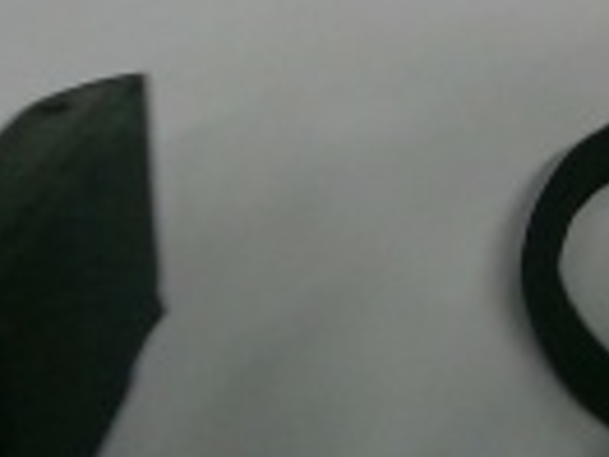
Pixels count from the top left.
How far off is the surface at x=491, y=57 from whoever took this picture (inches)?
5.5 in.

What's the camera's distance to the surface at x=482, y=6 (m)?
0.145 m.

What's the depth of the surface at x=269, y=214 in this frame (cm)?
13.0 cm.

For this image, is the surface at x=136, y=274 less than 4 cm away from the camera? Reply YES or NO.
NO.

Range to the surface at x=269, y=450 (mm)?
117 mm.

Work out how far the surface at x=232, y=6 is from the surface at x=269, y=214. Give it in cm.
3.5 cm.

